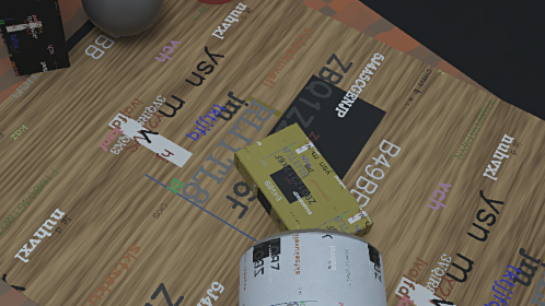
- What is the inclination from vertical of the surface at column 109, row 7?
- 26 deg
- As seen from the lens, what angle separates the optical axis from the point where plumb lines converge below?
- 33 deg
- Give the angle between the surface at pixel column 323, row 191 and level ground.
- 0 deg
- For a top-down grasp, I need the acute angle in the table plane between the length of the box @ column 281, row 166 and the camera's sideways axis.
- 57 deg
